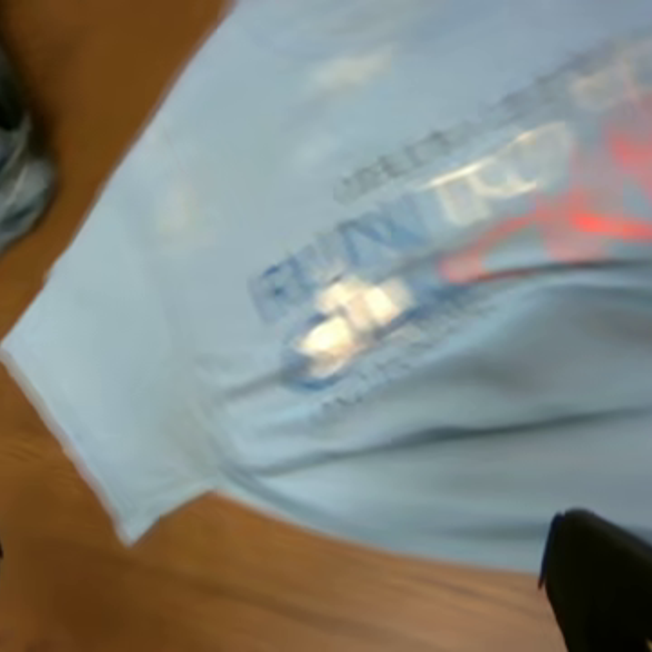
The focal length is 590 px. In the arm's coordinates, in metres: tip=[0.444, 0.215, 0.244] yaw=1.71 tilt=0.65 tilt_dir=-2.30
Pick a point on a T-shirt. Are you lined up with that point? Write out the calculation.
T-shirt: pixel (422, 316)
Going straight down, the gripper lands at: (474, 408)
Gap right in the image ≈ -0.027 m
Gap up in the image ≈ 0.051 m
Image right, in the arm's axes = (cos(yaw), sin(yaw)) = (cos(1.71), sin(1.71)) = (-0.139, 0.990)
Image up, in the arm's axes = (-sin(yaw), cos(yaw)) = (-0.990, -0.139)
Move = gap right × image right + gap up × image up = -0.027 × (-0.139, 0.990) + 0.051 × (-0.990, -0.139) = (-0.047, -0.034) m
Goal = tip + move = (0.444, 0.215) + (-0.047, -0.034) = (0.397, 0.181) m
Distance to move = √((-0.047)² + (-0.034)²) = 0.058 m
Lined up (within 0.02 m)? 0.058 ≥ 0.02, so no
